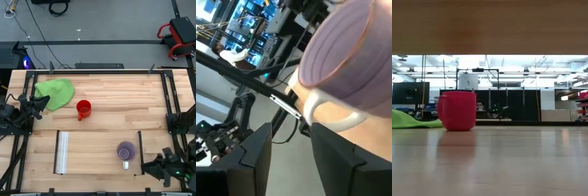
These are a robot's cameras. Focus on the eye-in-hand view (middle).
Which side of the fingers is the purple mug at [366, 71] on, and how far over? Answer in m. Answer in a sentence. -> Measured sideways from the fingers, the position of the purple mug at [366, 71] is 0.050m right.
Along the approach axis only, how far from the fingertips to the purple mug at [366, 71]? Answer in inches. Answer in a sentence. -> For the fingertips to be even with the purple mug at [366, 71], the arm must advance 1.0in.
